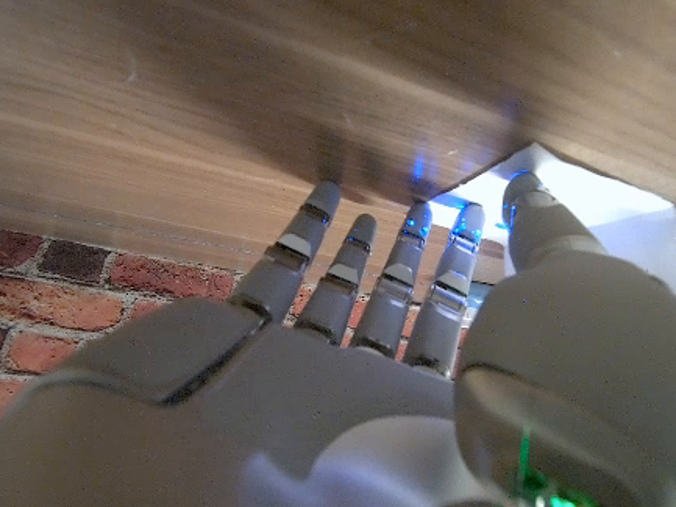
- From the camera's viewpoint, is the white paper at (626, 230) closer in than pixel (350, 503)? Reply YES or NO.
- NO
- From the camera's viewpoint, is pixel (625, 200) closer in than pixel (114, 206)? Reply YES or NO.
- YES
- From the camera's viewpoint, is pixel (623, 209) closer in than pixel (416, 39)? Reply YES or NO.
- NO
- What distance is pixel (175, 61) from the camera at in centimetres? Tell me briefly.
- It's roughly 11.6 cm from the lens.
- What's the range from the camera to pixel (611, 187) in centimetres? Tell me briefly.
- Looks like 12.2 cm.
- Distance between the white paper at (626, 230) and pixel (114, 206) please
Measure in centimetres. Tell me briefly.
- My estimate is 37.3 cm.
